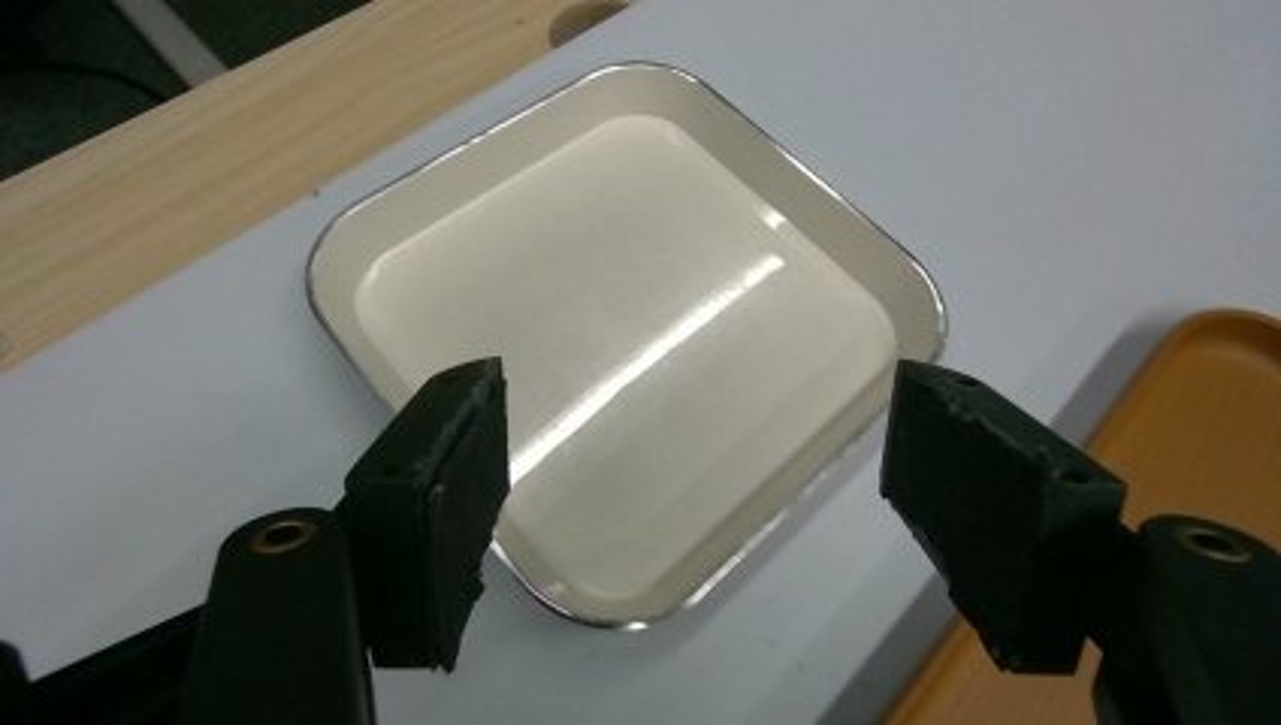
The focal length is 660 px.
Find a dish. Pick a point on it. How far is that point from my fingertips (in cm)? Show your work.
Where the fingertips would meet: pixel (700, 400), depth ≈ 11.2 cm
Dish: pixel (629, 324), depth ≈ 21.2 cm
Forward = object depth - fingertip depth = 21.2 - 11.2 = 10.0 cm
Right of the fingertips ≈ -1.3 cm
Down from the fingertips ≈ -1.8 cm
Straight-line distance = √(forward² + right² + down²) = √(10.0² + (-1.3)² + (-1.8)²) = 10.2 cm
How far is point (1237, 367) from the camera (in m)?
0.213
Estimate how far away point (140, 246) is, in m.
0.234
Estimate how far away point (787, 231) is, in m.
0.227
